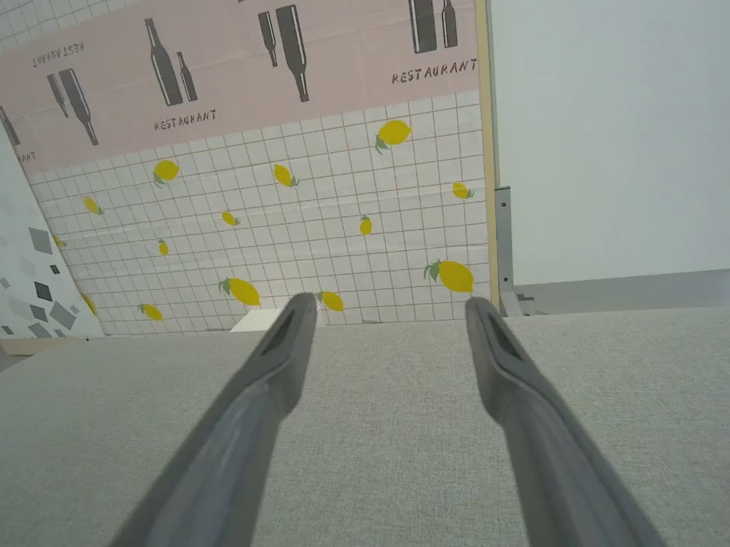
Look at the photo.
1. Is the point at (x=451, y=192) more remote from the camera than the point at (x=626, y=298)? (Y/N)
N
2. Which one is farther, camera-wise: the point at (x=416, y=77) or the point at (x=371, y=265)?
the point at (x=371, y=265)
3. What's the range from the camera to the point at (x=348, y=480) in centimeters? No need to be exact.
around 26 cm
